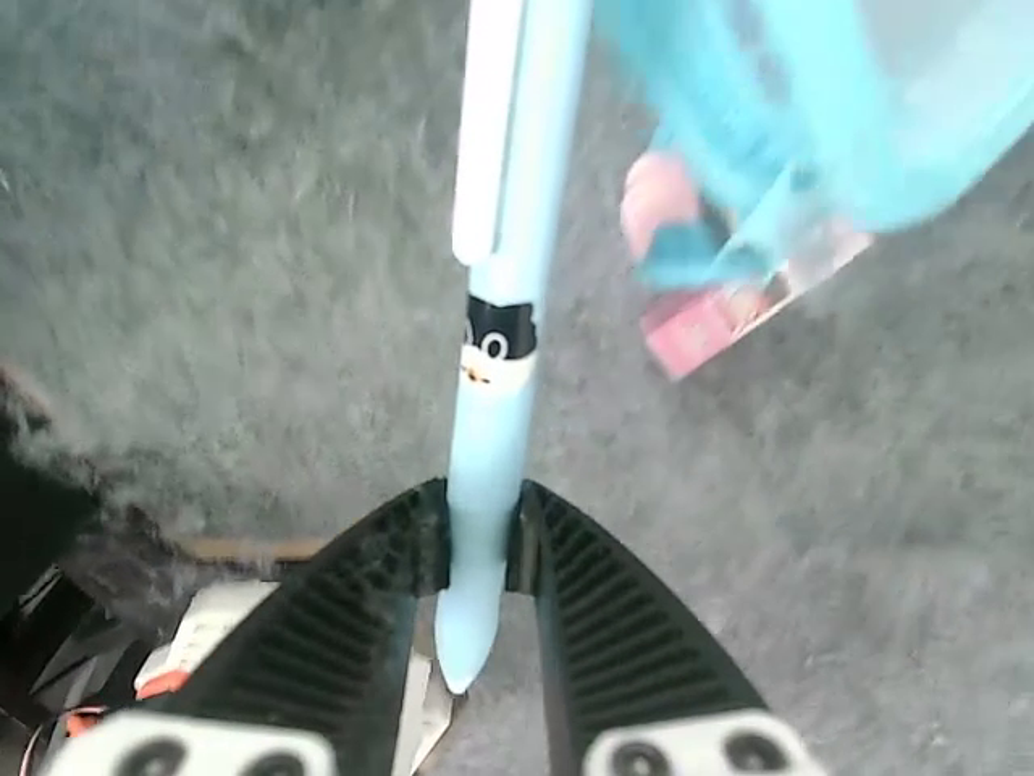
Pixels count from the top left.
Question: If the image were flipped so that up becomes down, which side of the light blue pen @ (525, 44) would the pink eraser @ (687, 327) be on, right or left?
Answer: right

Question: From the camera's view, which of left or right makes the statement 'the light blue pen @ (525, 44) lies to the ___ of the pink eraser @ (687, 327)' untrue?
Answer: right

